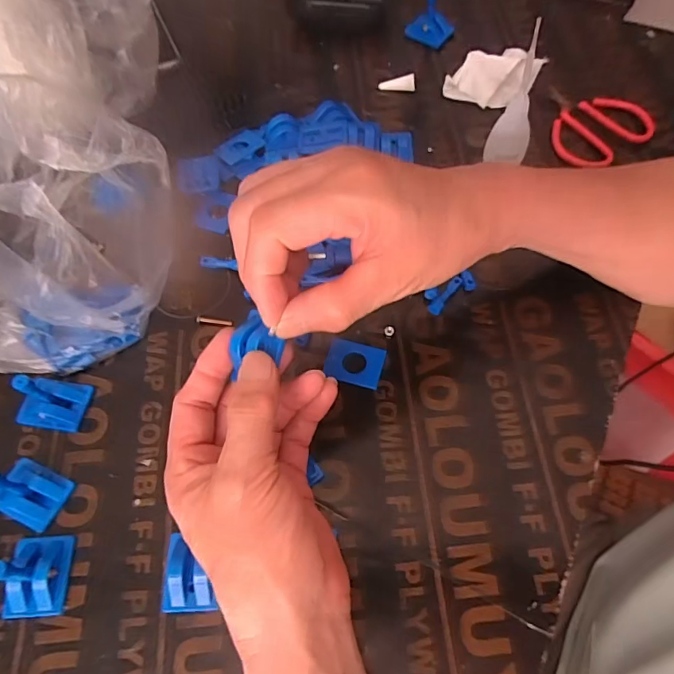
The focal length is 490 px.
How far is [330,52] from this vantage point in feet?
1.738

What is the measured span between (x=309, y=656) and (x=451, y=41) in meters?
0.573

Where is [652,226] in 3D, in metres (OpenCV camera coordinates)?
(0.199, -0.069, 0.308)

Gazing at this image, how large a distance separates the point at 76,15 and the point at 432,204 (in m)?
0.364

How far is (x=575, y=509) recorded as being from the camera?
30.4 centimetres

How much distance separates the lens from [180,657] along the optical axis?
27.5cm

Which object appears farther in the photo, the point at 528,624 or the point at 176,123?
the point at 176,123

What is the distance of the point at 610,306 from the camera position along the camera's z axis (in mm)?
371

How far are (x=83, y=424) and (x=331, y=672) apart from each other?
240mm

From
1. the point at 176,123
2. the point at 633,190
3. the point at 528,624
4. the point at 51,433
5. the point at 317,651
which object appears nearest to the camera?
the point at 317,651

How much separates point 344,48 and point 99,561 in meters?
0.513

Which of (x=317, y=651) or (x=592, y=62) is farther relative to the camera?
(x=592, y=62)

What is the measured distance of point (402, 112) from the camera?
1.599 feet

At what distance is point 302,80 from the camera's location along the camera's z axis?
51.8cm

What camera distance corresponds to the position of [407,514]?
31.0 cm

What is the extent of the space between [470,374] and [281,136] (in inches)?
11.10

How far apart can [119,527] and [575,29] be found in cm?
62.9

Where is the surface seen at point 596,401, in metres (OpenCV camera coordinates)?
(0.182, 0.046, 0.337)

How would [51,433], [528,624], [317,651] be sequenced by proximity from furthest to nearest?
[51,433] > [528,624] > [317,651]

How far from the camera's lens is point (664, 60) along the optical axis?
19.77 inches

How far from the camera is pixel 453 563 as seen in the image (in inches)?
11.49

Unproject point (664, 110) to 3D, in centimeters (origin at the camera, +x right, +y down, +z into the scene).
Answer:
(31.0, -21.4, 46.9)

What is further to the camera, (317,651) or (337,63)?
(337,63)
